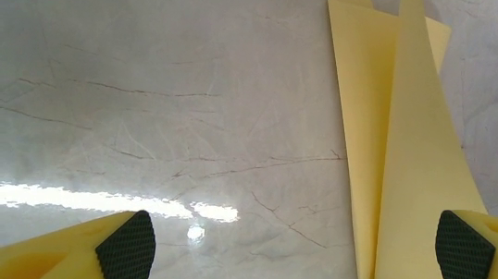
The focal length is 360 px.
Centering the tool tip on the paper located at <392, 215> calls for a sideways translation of 49 millimetres to the right.
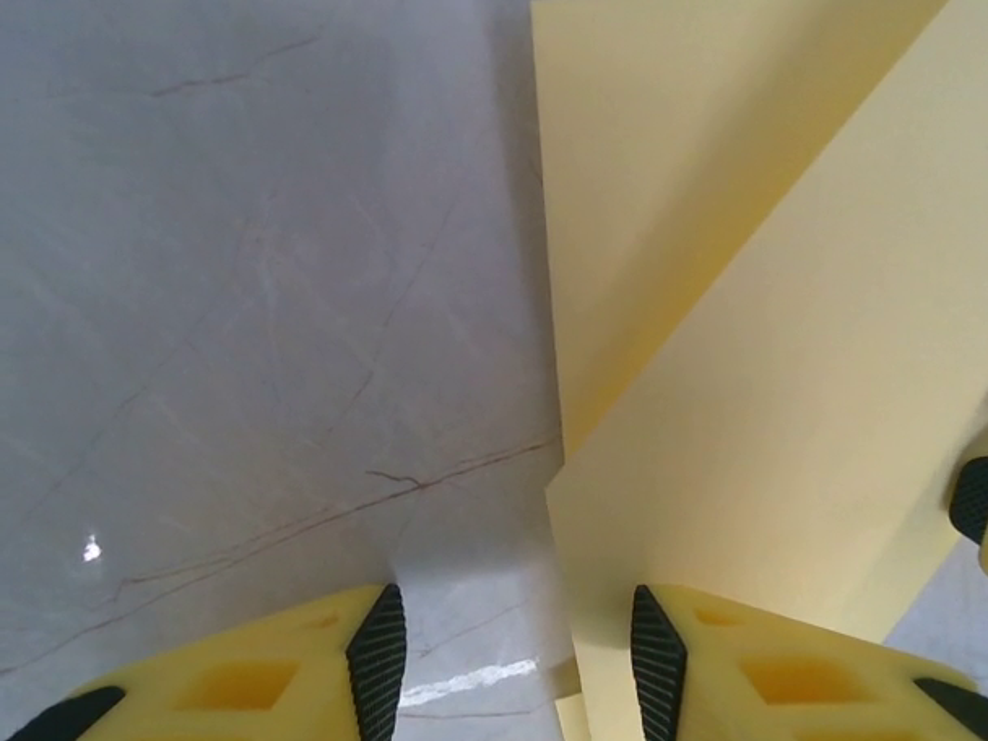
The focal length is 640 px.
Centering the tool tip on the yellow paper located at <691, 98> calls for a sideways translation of 23 millimetres to the right.
